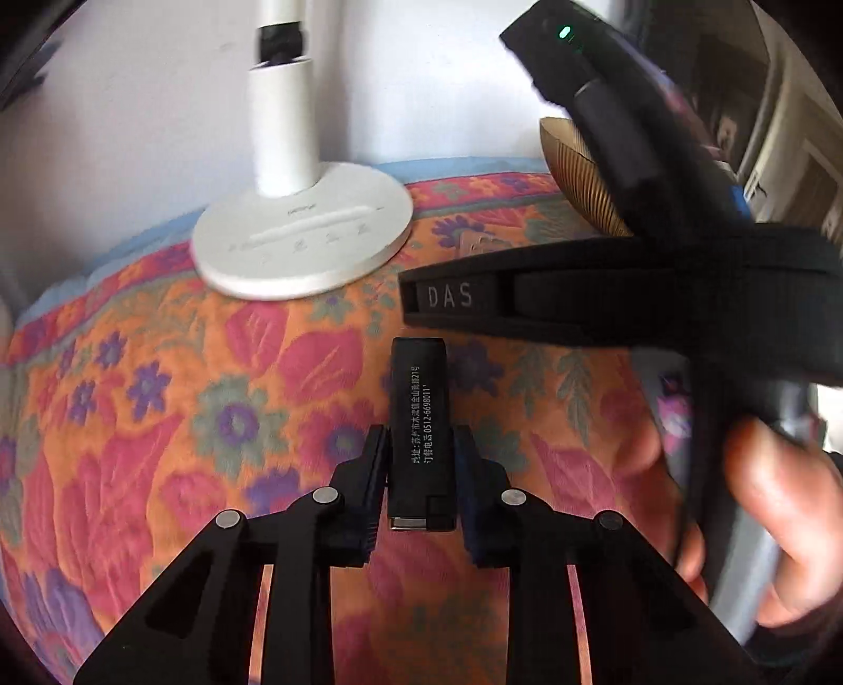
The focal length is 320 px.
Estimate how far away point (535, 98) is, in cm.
30.1
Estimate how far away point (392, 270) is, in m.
0.18
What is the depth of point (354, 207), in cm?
19.7
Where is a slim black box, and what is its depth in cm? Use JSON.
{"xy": [422, 491], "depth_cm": 10.3}
